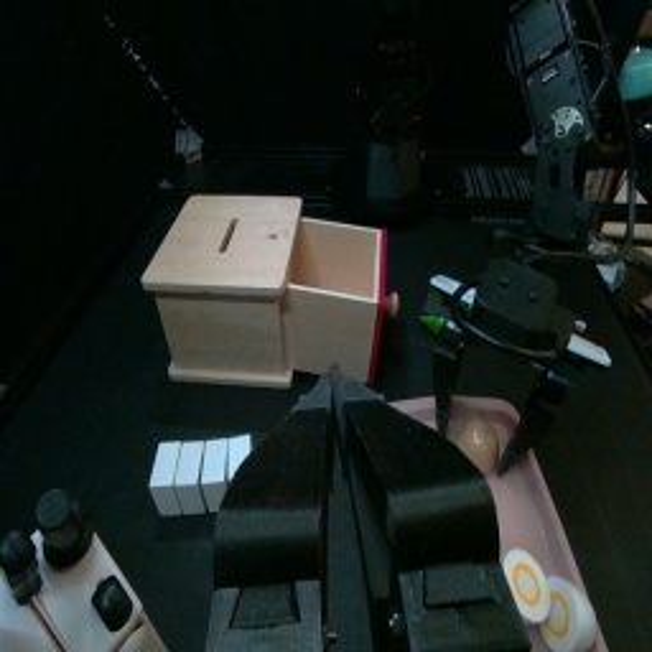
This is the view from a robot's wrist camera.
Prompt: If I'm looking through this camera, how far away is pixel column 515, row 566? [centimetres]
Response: 28.6 centimetres.

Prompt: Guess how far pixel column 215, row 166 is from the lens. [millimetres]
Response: 866 millimetres.

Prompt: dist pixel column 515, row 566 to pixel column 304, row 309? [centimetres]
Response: 26.2 centimetres.

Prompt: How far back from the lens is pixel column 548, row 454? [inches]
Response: 16.3 inches.

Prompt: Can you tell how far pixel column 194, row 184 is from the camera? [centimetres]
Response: 81.8 centimetres.

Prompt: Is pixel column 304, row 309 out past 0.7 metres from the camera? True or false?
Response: False.

